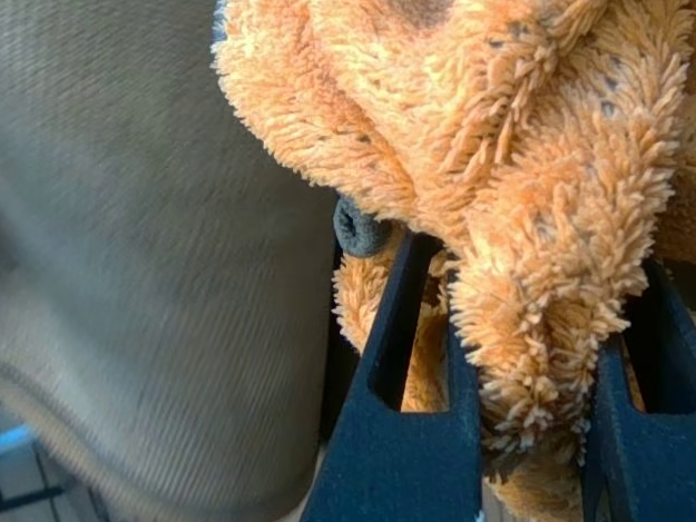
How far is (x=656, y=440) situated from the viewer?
0.07m

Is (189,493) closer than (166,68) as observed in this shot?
No

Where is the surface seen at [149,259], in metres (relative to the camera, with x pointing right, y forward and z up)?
(-0.064, 0.252, 0.001)

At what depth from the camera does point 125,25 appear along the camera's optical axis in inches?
7.52

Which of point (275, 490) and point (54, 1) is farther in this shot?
point (275, 490)

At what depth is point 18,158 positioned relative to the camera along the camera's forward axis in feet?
0.78

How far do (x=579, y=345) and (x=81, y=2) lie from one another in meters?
0.16

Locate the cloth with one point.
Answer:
[634,68]

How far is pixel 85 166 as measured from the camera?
227mm

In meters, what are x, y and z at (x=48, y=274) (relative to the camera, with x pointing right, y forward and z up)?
(-0.111, 0.290, -0.004)

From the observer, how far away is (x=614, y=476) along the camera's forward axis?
2.91 inches

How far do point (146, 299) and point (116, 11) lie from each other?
0.11 meters

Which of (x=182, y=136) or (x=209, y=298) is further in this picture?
(x=209, y=298)

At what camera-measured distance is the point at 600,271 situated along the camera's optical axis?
0.08 meters

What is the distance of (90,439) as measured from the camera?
370mm

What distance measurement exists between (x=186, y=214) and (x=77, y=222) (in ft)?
0.13

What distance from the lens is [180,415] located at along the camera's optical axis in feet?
1.02

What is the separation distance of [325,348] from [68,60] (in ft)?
0.55
